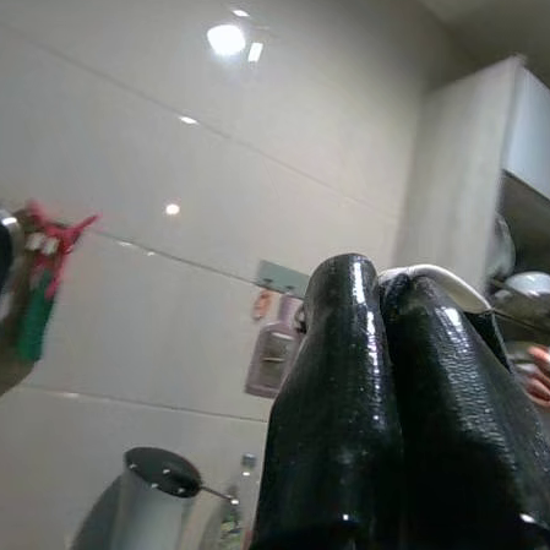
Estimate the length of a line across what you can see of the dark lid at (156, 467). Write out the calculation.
Actual span ≈ 13.2 cm
Opposite edges: (125, 455), (201, 485)
Apparent span = sqrt((201 - 125)^2 + (485 - 455)^2) = 82 px
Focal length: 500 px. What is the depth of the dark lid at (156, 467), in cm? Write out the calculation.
Depth = focal length * actual span / apparent span = 500 * 13.2 / 82 = 80.5 cm
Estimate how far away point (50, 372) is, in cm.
76.7
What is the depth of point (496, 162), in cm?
103.6
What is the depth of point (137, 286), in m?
0.847
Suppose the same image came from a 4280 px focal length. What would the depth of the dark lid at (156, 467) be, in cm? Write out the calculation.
Depth = focal length * actual span / apparent span = 4280 * 13.2 / 82 = 689.0 cm
